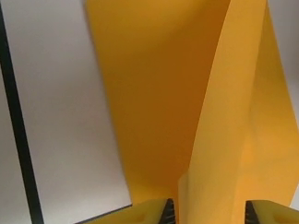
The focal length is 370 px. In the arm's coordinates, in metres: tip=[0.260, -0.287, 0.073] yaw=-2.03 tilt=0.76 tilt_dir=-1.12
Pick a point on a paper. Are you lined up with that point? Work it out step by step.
Paper: at (188, 81)
Spot straight below the gripper: (130, 182)
Gap right in the image ≈ 0.026 m
Gap up in the image ≈ 0.043 m
Image right, in the arm's axes = (cos(yaw), sin(yaw)) = (cos(-2.03), sin(-2.03)) = (-0.443, -0.896)
Image up, in the arm's axes = (-sin(yaw), cos(yaw)) = (0.896, -0.443)
Move = gap right × image right + gap up × image up = 0.026 × (-0.443, -0.896) + 0.043 × (0.896, -0.443) = (0.027, -0.042) m
New position = tip + move = (0.260, -0.287) + (0.027, -0.042) = (0.287, -0.329) m
Distance to move = √(0.027² + (-0.042)²) = 0.050 m
Lined up (within 0.02 m)? 0.050 ≥ 0.02, so no
